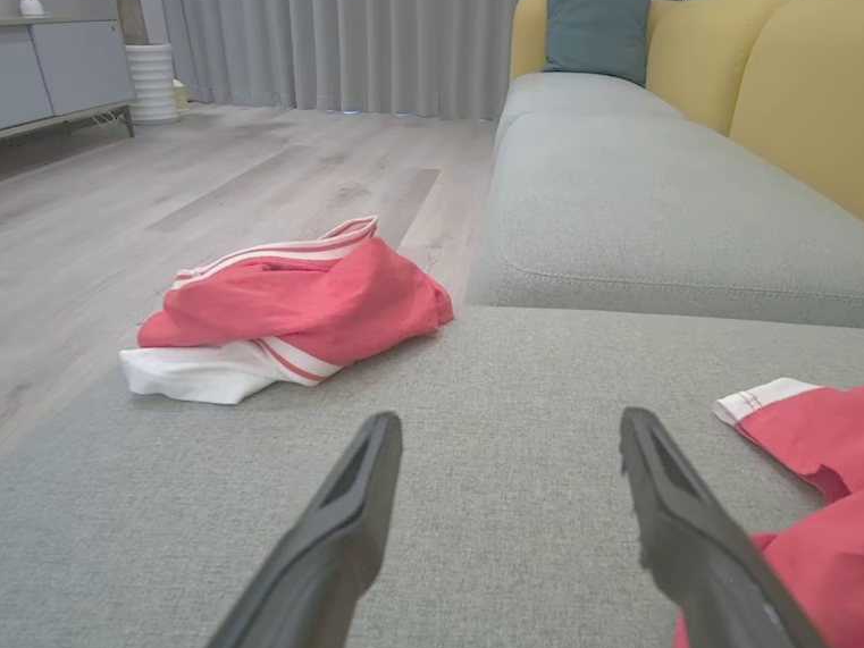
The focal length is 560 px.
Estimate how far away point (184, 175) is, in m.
2.04
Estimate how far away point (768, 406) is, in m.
0.29
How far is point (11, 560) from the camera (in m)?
0.22
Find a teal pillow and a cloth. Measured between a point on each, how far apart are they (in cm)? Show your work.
Teal pillow: pixel (595, 5), depth ≈ 237.5 cm
Cloth: pixel (293, 308), depth ≈ 31.7 cm
Offset in the image plane ≈ 166.5 cm
Depth offset = 237.5 − 31.7 = 205.8 cm
Distance = √(offset in the image plane² + depth offset²) = √(166.5² + 205.8²) = 264.7 cm
